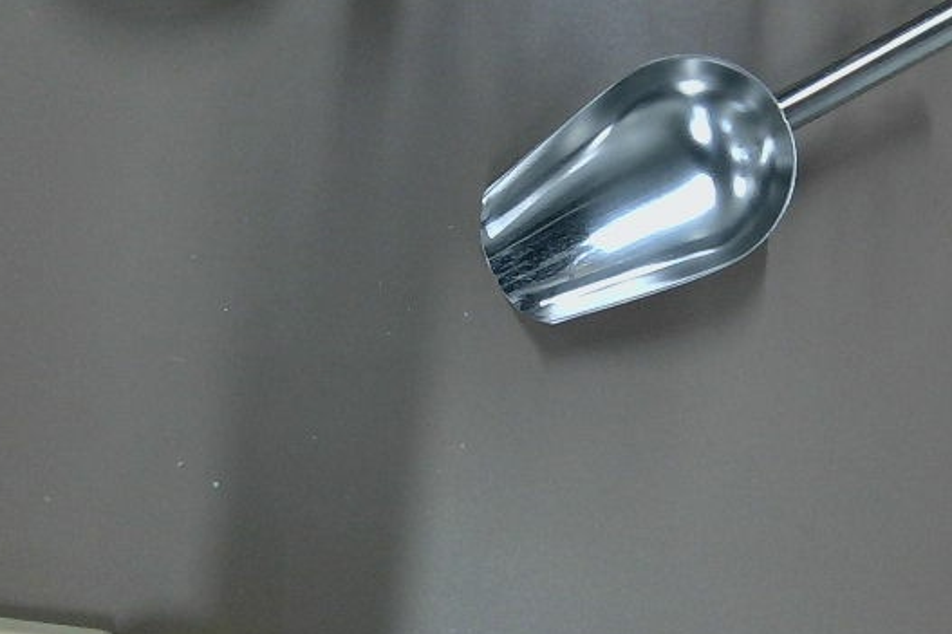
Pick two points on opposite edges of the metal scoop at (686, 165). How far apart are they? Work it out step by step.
True size ~ 23.5 cm
Endpoints: (500, 290), (892, 28)
Apparent size = sqrt((892 - 500)**2 + (290 - 28)**2) = 471 px
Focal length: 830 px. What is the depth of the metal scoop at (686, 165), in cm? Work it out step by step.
Depth = focal length * true size / apparent size = 830 * 23.5 / 471 = 41.4 cm
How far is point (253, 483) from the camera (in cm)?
39.8
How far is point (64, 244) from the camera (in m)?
0.403
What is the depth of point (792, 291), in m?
0.407
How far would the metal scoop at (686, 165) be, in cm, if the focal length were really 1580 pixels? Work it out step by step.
Depth = focal length * true size / apparent size = 1580 * 23.5 / 471 = 78.8 cm
